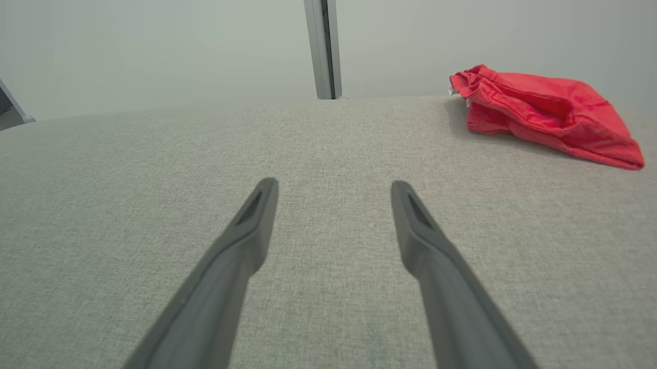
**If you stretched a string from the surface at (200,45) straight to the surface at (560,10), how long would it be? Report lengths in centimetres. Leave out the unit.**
75.8

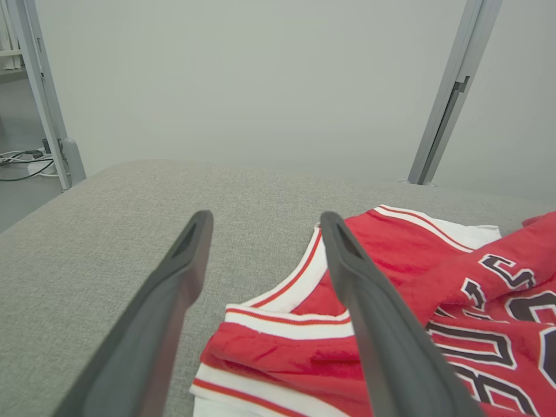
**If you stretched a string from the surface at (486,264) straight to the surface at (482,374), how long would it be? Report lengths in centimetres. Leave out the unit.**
7.4

